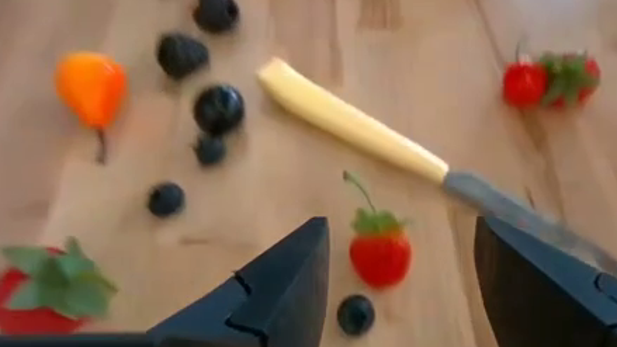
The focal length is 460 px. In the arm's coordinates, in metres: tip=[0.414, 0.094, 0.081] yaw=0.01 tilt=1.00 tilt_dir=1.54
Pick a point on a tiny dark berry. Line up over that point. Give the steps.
Tiny dark berry: pixel (357, 306)
Going straight down, the gripper lands at: (380, 342)
Gap right in the image ≈ -0.010 m
Gap up in the image ≈ 0.010 m
Image right, in the arm's axes = (cos(yaw), sin(yaw)) = (cos(0.01), sin(0.01)) = (1.000, 0.010)
Image up, in the arm's axes = (-sin(yaw), cos(yaw)) = (-0.010, 1.000)
Move = gap right × image right + gap up × image up = -0.010 × (1.000, 0.010) + 0.010 × (-0.010, 1.000) = (-0.010, 0.010) m
Target = tip + move = (0.414, 0.094) + (-0.010, 0.010) = (0.404, 0.104) m
Length of the move = √((-0.010)² + 0.010²) = 0.014 m
Lined up before the move (within 0.02 m)? 0.014 < 0.02, so yes
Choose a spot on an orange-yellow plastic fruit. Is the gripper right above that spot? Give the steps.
Orange-yellow plastic fruit: pixel (92, 79)
Going straight down, the gripper lands at: (380, 342)
Gap right in the image ≈ -0.133 m
Gap up in the image ≈ 0.102 m
Image right, in the arm's axes = (cos(yaw), sin(yaw)) = (cos(0.01), sin(0.01)) = (1.000, 0.010)
Image up, in the arm's axes = (-sin(yaw), cos(yaw)) = (-0.010, 1.000)
Move = gap right × image right + gap up × image up = -0.133 × (1.000, 0.010) + 0.102 × (-0.010, 1.000) = (-0.134, 0.101) m
Target = tip + move = (0.414, 0.094) + (-0.134, 0.101) = (0.280, 0.195) m
Length of the move = √((-0.134)² + 0.101²) = 0.168 m
Lined up (within 0.02 m)? 0.168 ≥ 0.02, so no
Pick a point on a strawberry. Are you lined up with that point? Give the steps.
Strawberry: pixel (378, 247)
Going straight down, the gripper lands at: (380, 342)
Gap right in the image ≈ -0.002 m
Gap up in the image ≈ 0.033 m
Image right, in the arm's axes = (cos(yaw), sin(yaw)) = (cos(0.01), sin(0.01)) = (1.000, 0.010)
Image up, in the arm's axes = (-sin(yaw), cos(yaw)) = (-0.010, 1.000)
Move = gap right × image right + gap up × image up = -0.002 × (1.000, 0.010) + 0.033 × (-0.010, 1.000) = (-0.002, 0.033) m
Target = tip + move = (0.414, 0.094) + (-0.002, 0.033) = (0.412, 0.127) m
Length of the move = √((-0.002)² + 0.033²) = 0.033 m
Lined up (within 0.02 m)? 0.033 ≥ 0.02, so no
